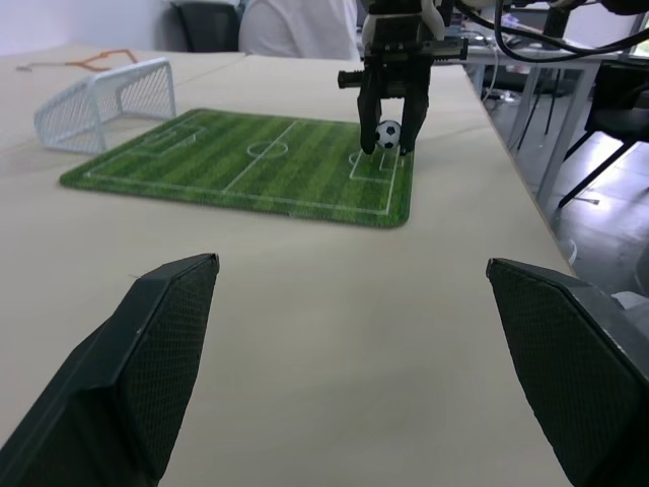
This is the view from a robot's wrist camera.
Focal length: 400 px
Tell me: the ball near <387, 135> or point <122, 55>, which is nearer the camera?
the ball near <387, 135>
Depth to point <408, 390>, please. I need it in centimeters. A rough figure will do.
approx. 13 centimeters
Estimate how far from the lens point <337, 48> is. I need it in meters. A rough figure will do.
approx. 1.11 meters
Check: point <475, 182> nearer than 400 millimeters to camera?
yes
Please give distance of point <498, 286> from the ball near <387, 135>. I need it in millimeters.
approx. 237 millimeters
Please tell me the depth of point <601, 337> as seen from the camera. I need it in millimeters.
approx. 63 millimeters
